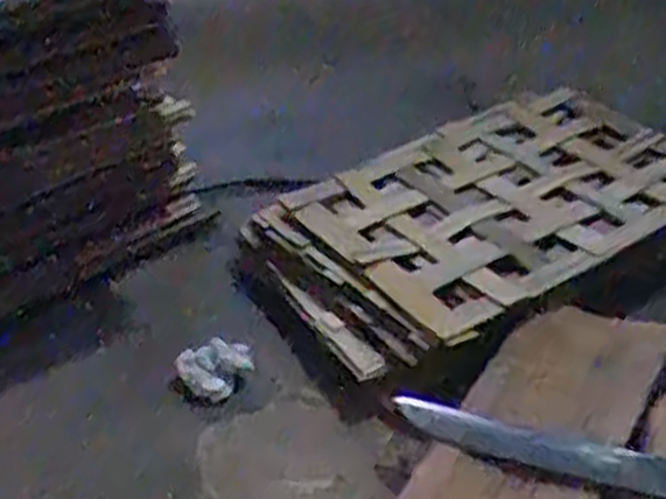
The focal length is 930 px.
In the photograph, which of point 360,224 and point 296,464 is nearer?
point 296,464

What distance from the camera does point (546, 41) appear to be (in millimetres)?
892

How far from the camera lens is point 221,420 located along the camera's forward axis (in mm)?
714

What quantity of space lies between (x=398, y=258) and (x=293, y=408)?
5.70 inches

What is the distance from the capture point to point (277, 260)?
0.79 metres

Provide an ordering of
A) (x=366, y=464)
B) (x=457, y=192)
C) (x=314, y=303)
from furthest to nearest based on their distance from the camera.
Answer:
(x=457, y=192)
(x=314, y=303)
(x=366, y=464)

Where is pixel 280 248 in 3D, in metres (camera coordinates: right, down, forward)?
(-0.044, 0.000, 0.792)

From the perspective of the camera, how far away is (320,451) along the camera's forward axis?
0.68 metres

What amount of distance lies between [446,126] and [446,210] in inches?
5.17

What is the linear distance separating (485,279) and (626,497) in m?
0.22

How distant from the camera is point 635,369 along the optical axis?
2.308 feet

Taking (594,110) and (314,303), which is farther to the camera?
(594,110)

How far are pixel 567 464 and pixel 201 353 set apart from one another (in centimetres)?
29.7

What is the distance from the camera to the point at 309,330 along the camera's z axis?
0.75 meters

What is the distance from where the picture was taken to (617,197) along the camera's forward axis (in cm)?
82.2

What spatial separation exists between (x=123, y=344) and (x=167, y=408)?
6.4 centimetres

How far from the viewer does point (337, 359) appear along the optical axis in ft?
2.38

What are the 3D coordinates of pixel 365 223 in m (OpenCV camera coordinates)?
(0.028, -0.023, 0.805)

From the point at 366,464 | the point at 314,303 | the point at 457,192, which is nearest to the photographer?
the point at 366,464

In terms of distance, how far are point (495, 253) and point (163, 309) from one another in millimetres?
273

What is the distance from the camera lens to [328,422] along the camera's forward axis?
70.3 cm

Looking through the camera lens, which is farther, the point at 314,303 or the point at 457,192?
the point at 457,192

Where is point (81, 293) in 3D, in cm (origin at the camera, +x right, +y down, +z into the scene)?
(-20.0, 3.5, 75.0)
